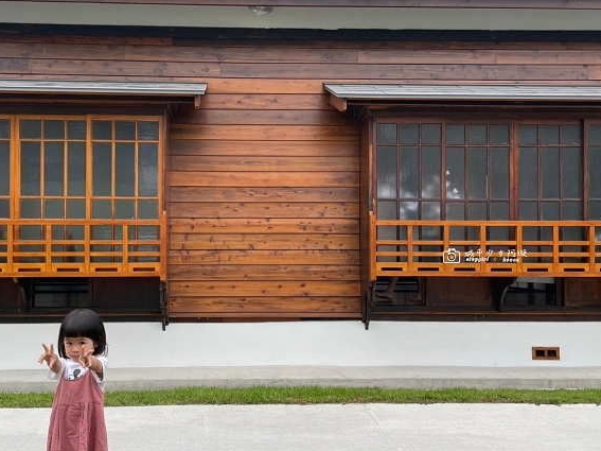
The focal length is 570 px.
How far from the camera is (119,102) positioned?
22.7 ft

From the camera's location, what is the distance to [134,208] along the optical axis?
276 inches

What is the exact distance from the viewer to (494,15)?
26.2 feet

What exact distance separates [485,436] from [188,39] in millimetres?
6015

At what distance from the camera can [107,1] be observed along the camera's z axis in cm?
705

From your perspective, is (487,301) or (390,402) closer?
(390,402)

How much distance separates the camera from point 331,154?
787 cm

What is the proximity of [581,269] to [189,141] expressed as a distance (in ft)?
17.3

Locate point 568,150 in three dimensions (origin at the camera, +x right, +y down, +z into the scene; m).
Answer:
(3.49, -0.98, 7.85)

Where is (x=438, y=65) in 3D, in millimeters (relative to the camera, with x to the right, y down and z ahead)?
(1885, -2209, 8171)

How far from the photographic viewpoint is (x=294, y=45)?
7932mm

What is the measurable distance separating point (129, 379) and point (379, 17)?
5.70 meters

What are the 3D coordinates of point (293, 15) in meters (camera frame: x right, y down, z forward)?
(-0.11, -2.78, 7.66)

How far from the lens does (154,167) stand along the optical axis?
715cm

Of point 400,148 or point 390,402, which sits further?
point 400,148

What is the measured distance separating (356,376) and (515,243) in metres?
2.59

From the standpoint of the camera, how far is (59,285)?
7.29 meters

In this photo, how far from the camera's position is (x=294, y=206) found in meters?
7.78

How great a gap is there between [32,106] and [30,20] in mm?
1362

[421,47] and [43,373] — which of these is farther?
[421,47]

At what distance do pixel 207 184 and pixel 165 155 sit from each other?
2.41ft
